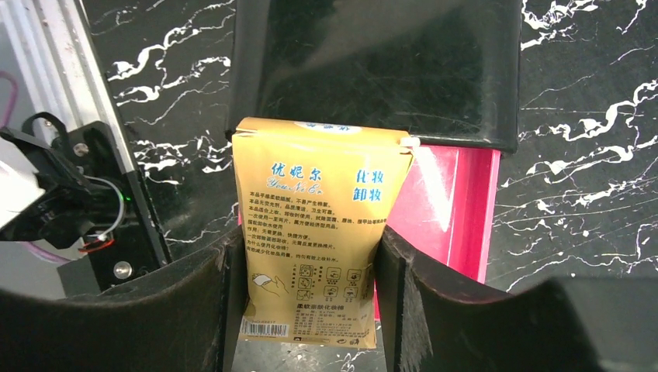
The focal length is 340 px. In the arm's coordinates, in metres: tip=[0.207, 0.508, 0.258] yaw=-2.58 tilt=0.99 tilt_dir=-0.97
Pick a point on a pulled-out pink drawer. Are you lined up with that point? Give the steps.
Pulled-out pink drawer: pixel (455, 209)
Where the gripper would land, going straight down: (311, 229)
Gap right in the image: about 0.095 m
Gap up in the image: about 0.014 m
Image right, in the arm's axes = (cos(yaw), sin(yaw)) = (cos(-2.58), sin(-2.58)) = (-0.846, -0.533)
Image up, in the arm's axes = (-sin(yaw), cos(yaw)) = (0.533, -0.846)
Move = gap right * image right + gap up * image up = 0.095 * (-0.846, -0.533) + 0.014 * (0.533, -0.846) = (-0.073, -0.062) m
New position = tip + move = (0.207, 0.508) + (-0.073, -0.062) = (0.134, 0.446) m
Length of the move = sqrt((-0.073)^2 + (-0.062)^2) = 0.096 m
Lined up (within 0.02 m)? 0.096 >= 0.02, so no
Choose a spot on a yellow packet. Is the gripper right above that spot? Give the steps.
Yellow packet: pixel (310, 186)
Where the gripper would land, going straight down: (311, 229)
Gap right in the image: about 0.004 m
Gap up in the image: about 0.014 m
Image right, in the arm's axes = (cos(yaw), sin(yaw)) = (cos(-2.58), sin(-2.58)) = (-0.846, -0.533)
Image up, in the arm's axes = (-sin(yaw), cos(yaw)) = (0.533, -0.846)
Move = gap right * image right + gap up * image up = 0.004 * (-0.846, -0.533) + 0.014 * (0.533, -0.846) = (0.004, -0.014) m
New position = tip + move = (0.207, 0.508) + (0.004, -0.014) = (0.211, 0.494) m
Length of the move = sqrt(0.004^2 + (-0.014)^2) = 0.015 m
Lined up (within 0.02 m)? 0.015 < 0.02, so yes
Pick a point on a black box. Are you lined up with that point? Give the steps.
Black box: pixel (372, 70)
Where the gripper would land, going straight down: (311, 229)
Gap right in the image: about 0.033 m
Gap up in the image: about 0.095 m
Image right, in the arm's axes = (cos(yaw), sin(yaw)) = (cos(-2.58), sin(-2.58)) = (-0.846, -0.533)
Image up, in the arm's axes = (-sin(yaw), cos(yaw)) = (0.533, -0.846)
Move = gap right * image right + gap up * image up = 0.033 * (-0.846, -0.533) + 0.095 * (0.533, -0.846) = (0.023, -0.098) m
New position = tip + move = (0.207, 0.508) + (0.023, -0.098) = (0.230, 0.410) m
Length of the move = sqrt(0.023^2 + (-0.098)^2) = 0.101 m
Lined up (within 0.02 m)? 0.101 >= 0.02, so no
